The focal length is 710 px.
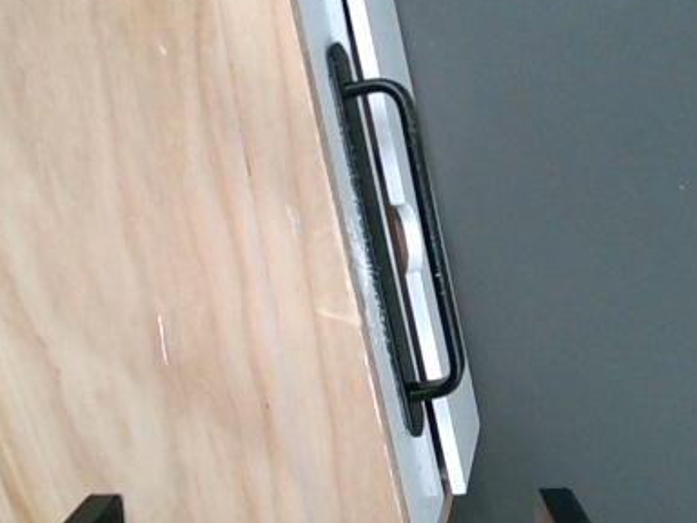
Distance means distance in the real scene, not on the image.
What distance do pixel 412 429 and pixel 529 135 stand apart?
0.23 meters

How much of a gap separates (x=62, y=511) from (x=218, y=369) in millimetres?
131

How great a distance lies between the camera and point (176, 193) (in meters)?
0.33

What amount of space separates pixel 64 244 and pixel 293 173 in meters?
0.12

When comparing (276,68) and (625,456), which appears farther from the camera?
(625,456)

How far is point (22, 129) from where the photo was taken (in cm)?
33.9

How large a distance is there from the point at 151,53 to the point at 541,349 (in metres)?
0.34

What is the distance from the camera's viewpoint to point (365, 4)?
390 millimetres

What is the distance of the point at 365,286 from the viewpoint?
0.34m

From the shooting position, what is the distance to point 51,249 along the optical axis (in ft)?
1.15

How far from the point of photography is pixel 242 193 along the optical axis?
1.044 feet

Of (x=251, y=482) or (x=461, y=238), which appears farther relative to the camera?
(x=461, y=238)

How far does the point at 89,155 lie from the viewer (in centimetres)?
33.3

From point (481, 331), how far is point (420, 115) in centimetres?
16.4

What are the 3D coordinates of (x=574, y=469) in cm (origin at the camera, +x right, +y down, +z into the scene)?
(17.0, 15.7, 52.0)

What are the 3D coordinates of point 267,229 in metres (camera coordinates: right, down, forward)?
(-0.036, -0.014, 0.319)

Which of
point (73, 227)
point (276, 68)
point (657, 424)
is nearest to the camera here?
point (276, 68)

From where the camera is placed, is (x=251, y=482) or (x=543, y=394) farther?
(x=543, y=394)

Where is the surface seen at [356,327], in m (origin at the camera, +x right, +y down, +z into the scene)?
(0.004, 0.030, 0.319)

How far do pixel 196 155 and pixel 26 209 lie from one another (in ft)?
0.31

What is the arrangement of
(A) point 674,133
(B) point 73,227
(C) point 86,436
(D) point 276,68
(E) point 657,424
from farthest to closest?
(E) point 657,424, (A) point 674,133, (C) point 86,436, (B) point 73,227, (D) point 276,68

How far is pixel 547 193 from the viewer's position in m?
0.49

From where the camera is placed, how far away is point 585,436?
0.51 m
